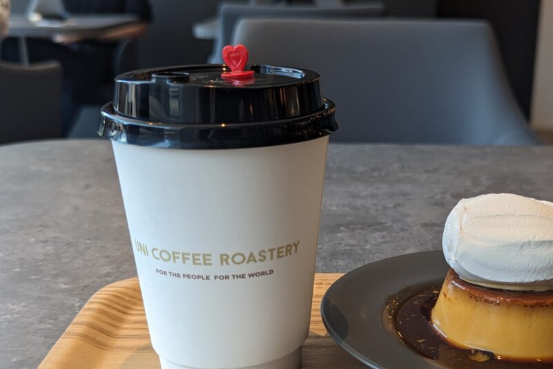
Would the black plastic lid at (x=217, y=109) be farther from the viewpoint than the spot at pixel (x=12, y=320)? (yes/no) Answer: no
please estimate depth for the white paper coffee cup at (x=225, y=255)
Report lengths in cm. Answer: 42.9 centimeters
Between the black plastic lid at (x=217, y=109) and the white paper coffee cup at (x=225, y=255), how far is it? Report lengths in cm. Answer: 5.9 centimeters
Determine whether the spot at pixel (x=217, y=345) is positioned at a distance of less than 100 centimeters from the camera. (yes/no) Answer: yes
